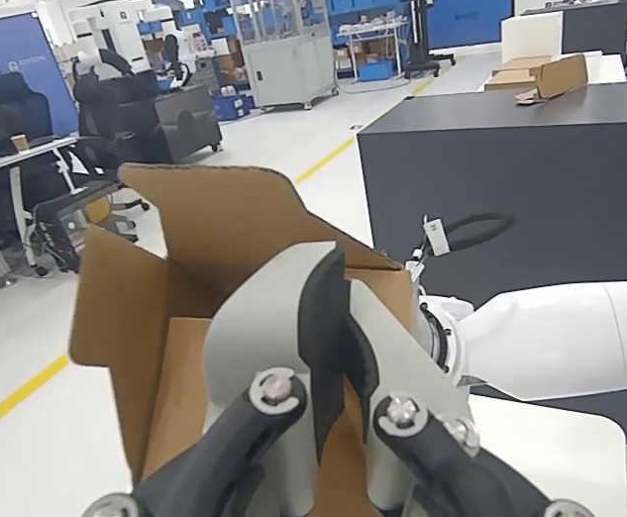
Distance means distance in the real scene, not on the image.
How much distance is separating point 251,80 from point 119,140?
286.5 centimetres

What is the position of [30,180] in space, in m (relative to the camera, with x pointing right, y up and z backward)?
(-1.844, 0.505, -3.160)

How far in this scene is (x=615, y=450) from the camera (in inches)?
20.73

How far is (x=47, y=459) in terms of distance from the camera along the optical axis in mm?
1658

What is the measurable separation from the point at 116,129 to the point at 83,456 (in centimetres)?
333.6

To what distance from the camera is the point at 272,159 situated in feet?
14.905

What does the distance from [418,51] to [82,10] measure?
4.673 m

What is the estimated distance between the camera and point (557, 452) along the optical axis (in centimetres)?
54.3

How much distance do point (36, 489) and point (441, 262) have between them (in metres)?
1.508

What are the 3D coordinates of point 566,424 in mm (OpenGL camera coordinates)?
(324, -212, -574)

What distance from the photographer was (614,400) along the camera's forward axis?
1188 mm

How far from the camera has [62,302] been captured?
2.710 m

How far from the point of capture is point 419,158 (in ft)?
3.705

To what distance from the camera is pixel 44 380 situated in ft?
6.844

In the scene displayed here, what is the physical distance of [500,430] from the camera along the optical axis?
591 millimetres

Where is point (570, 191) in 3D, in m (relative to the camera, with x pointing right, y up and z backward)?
(0.548, 0.144, -0.987)

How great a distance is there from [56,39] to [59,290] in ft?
17.444

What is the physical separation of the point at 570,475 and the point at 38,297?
3.024 metres
